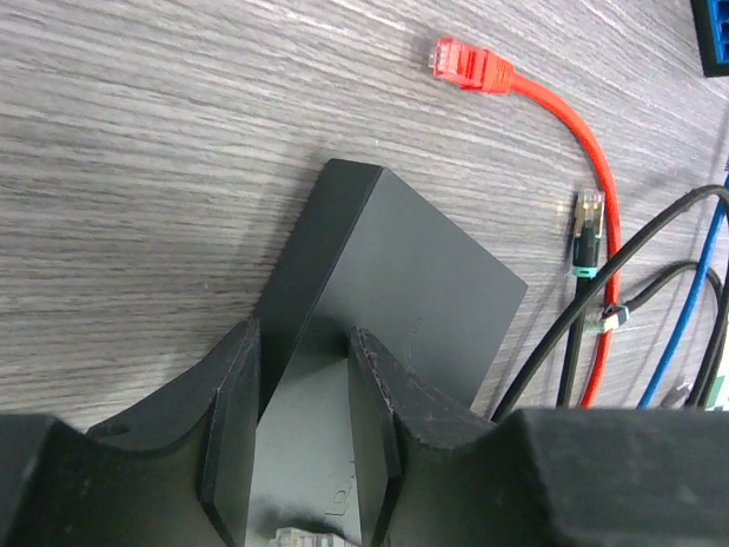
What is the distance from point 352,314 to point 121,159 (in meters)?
0.08

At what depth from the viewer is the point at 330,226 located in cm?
14.9

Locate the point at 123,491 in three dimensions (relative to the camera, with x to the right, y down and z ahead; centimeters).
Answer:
(-2.2, 2.0, 4.4)

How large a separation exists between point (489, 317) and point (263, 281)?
9.0 cm

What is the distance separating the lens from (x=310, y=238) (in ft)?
0.50

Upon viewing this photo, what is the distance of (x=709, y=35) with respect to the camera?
0.30 meters

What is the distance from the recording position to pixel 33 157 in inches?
4.25

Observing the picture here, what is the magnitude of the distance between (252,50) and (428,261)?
8.3cm

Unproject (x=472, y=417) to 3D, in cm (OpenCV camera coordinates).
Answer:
(1.7, 2.3, 8.2)

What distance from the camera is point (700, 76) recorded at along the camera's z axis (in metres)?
0.33

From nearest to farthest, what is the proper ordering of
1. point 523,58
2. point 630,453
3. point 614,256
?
point 630,453 < point 523,58 < point 614,256

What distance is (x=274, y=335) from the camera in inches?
5.85

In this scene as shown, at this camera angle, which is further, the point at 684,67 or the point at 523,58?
the point at 684,67

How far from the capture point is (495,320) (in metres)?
0.20

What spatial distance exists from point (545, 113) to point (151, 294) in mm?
185

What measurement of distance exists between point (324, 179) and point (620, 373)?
0.30 meters

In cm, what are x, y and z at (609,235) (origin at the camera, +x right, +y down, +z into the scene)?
(13.3, -2.1, 29.3)

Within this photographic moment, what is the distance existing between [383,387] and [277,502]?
86 millimetres

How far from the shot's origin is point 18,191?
10.8 cm

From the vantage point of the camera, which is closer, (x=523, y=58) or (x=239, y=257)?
(x=239, y=257)

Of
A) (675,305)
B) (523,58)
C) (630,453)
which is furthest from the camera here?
(675,305)

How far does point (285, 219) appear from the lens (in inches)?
6.20
